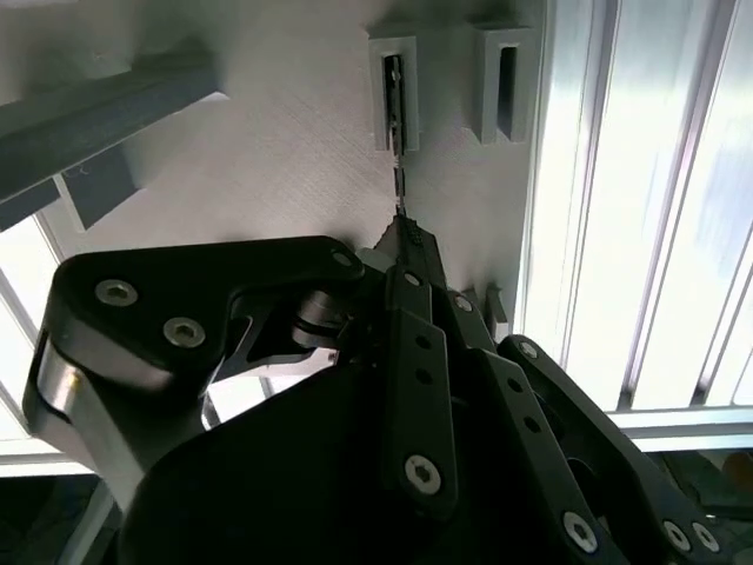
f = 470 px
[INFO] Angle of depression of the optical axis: 58°
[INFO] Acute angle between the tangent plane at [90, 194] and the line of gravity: 2°
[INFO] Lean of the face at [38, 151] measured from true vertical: 2°
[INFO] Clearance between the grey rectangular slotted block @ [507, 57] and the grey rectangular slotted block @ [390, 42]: 1.9 cm
